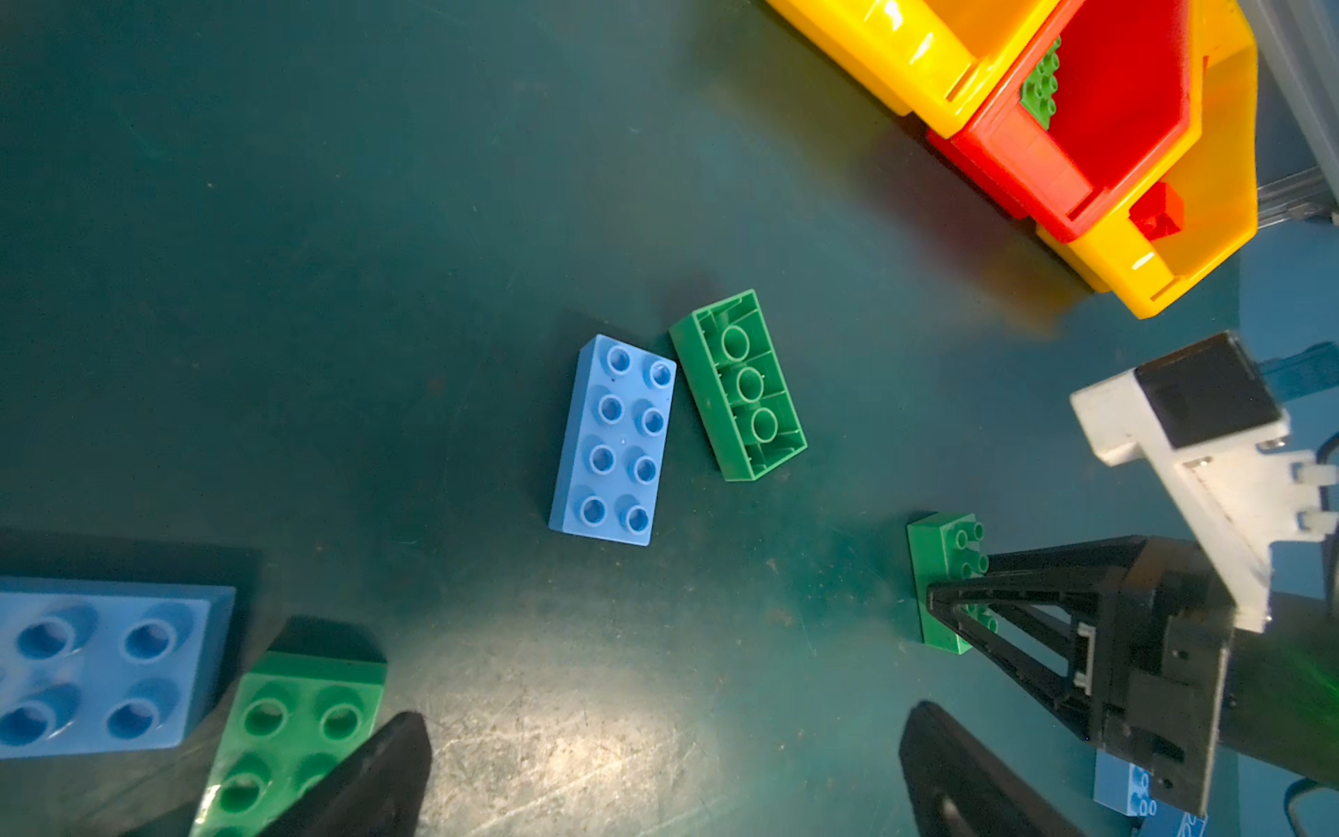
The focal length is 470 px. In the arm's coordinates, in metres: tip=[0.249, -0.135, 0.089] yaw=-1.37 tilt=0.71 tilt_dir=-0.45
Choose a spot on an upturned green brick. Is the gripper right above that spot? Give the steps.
Upturned green brick: at (740, 384)
Where the gripper would land: (546, 627)
Gap right in the picture ≈ 0.074 m
Gap up in the picture ≈ 0.085 m
Picture right, in the arm's axes = (cos(yaw), sin(yaw)) = (cos(-1.37), sin(-1.37)) = (0.199, -0.980)
Picture up, in the arm's axes = (-sin(yaw), cos(yaw)) = (0.980, 0.199)
Move = gap right * picture right + gap up * picture up = 0.074 * (0.199, -0.980) + 0.085 * (0.980, 0.199) = (0.098, -0.056) m
Goal = tip + move = (0.249, -0.135) + (0.098, -0.056) = (0.347, -0.191) m
Distance to move = sqrt(0.098^2 + (-0.056)^2) = 0.113 m
Lined up (within 0.02 m)? 0.113 >= 0.02, so no
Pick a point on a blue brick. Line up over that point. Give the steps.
Blue brick: at (612, 440)
Where the gripper would land: (546, 627)
Gap right in the picture ≈ 0.016 m
Gap up in the picture ≈ 0.061 m
Picture right, in the arm's axes = (cos(yaw), sin(yaw)) = (cos(-1.37), sin(-1.37)) = (0.199, -0.980)
Picture up, in the arm's axes = (-sin(yaw), cos(yaw)) = (0.980, 0.199)
Move = gap right * picture right + gap up * picture up = 0.016 * (0.199, -0.980) + 0.061 * (0.980, 0.199) = (0.063, -0.004) m
Goal = tip + move = (0.249, -0.135) + (0.063, -0.004) = (0.312, -0.139) m
Distance to move = sqrt(0.063^2 + (-0.004)^2) = 0.063 m
Lined up already (within 0.02 m)? 0.063 >= 0.02, so no
